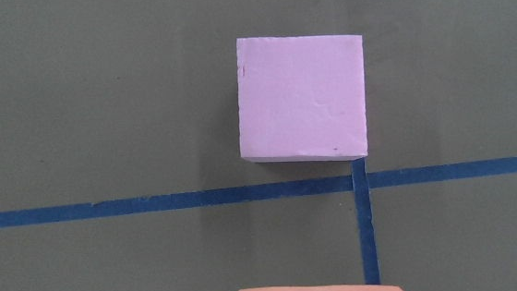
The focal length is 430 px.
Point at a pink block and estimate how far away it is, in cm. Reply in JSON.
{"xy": [300, 83], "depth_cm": 21.2}
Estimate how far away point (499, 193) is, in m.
0.268
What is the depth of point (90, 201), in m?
0.268
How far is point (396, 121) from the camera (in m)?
0.270
